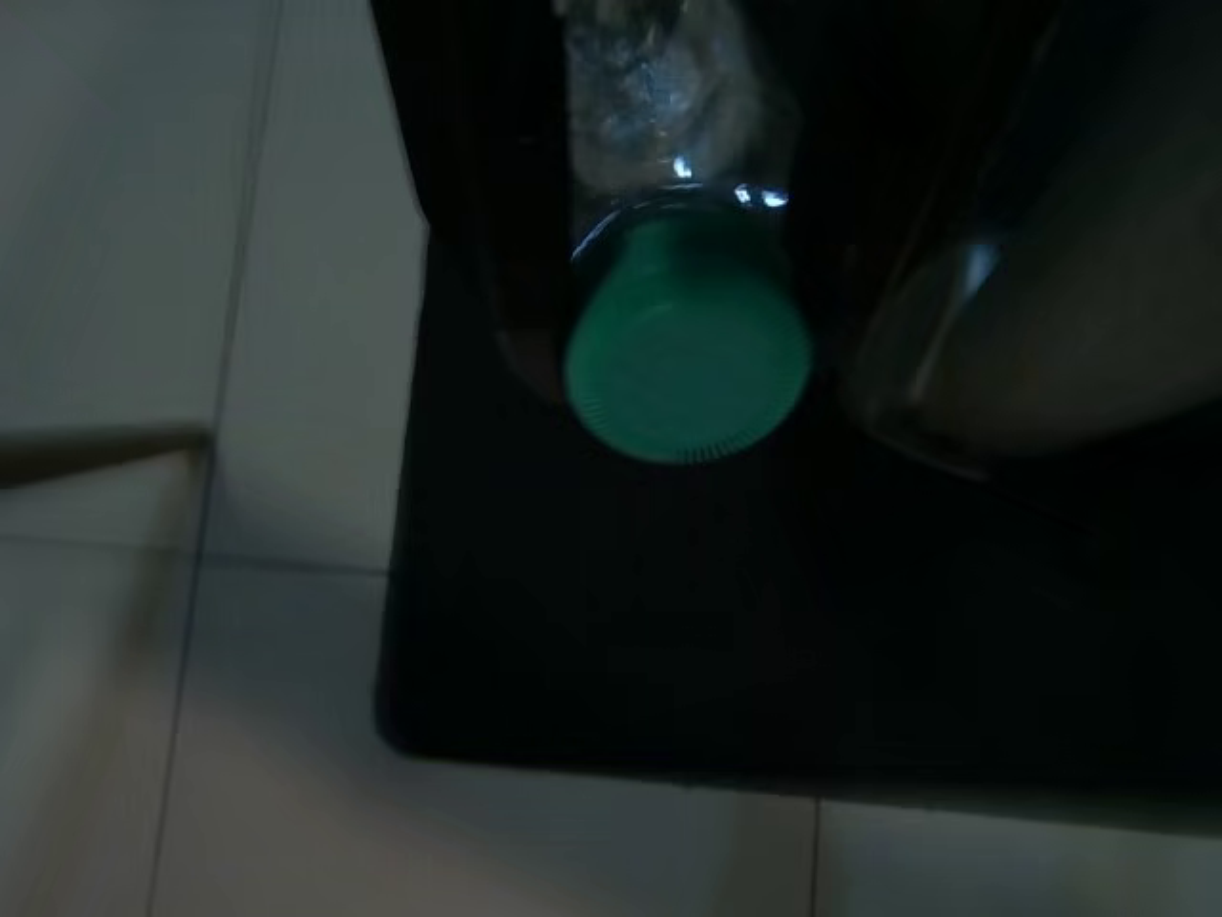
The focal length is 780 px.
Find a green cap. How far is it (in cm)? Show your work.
Position in the image: (690, 344)
Opposite edges: (637, 226), (721, 456)
Apparent span = √((721 − 637)² + (456 − 226)²) = 245 px
Real span ≈ 2.8 cm
Depth = focal length × real span ÷ apparent span = 780 × 2.8 ÷ 245 = 8.9 cm
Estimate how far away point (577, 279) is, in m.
0.089
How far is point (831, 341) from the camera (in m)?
0.088
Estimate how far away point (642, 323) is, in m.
0.080
